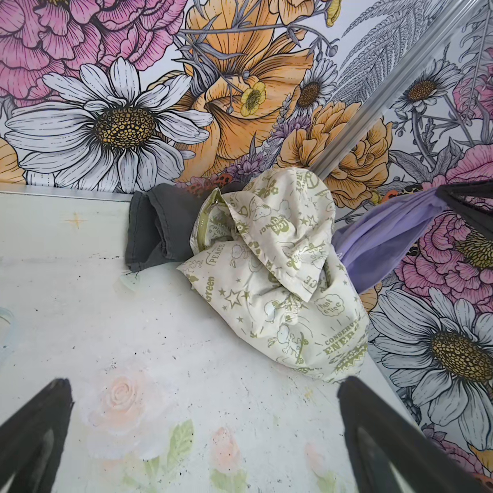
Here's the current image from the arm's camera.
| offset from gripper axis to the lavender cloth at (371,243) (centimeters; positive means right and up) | [24.7, -10.3] |
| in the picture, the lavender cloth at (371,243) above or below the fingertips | above |
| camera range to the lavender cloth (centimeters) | 40.7 |
